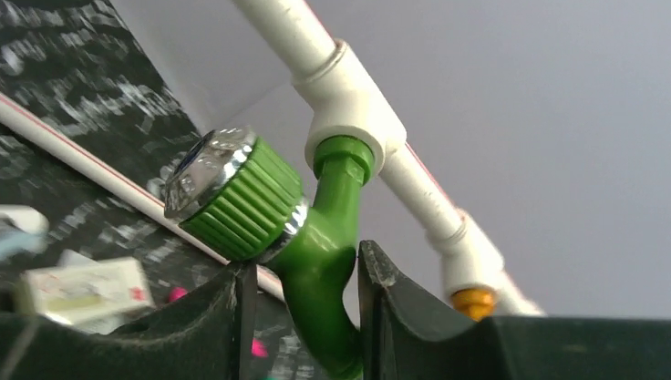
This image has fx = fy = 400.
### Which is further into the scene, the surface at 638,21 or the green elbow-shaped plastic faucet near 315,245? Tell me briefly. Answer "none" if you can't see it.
The surface at 638,21, I'd say.

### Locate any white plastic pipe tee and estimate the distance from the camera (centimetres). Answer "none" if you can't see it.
353,109, 18 cm

